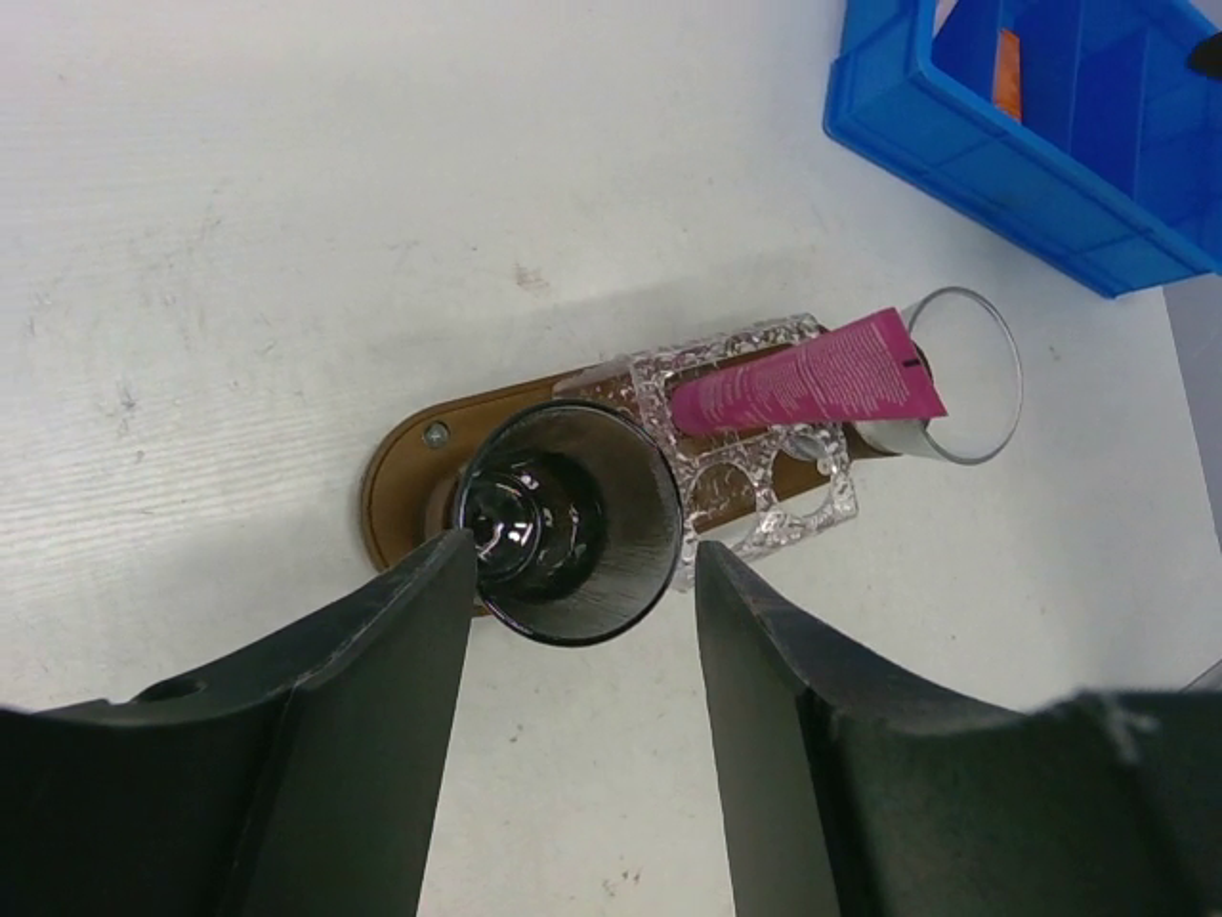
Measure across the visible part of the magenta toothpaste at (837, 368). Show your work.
Physical span ≈ 9.2 cm
Edges: (686, 381), (926, 362)
Span in the image = √((926 − 686)² + (381 − 362)²) = 241 px
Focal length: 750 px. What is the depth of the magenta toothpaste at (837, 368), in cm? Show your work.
Distance = focal length × physical span / span in the image = 750 × 9.2 / 241 = 28.6 cm
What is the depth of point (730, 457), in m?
0.317
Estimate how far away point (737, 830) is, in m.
0.100
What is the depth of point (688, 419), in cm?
30.7
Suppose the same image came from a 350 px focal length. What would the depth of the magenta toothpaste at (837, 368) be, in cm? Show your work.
Distance = focal length × physical span / span in the image = 350 × 9.2 / 241 = 13.4 cm
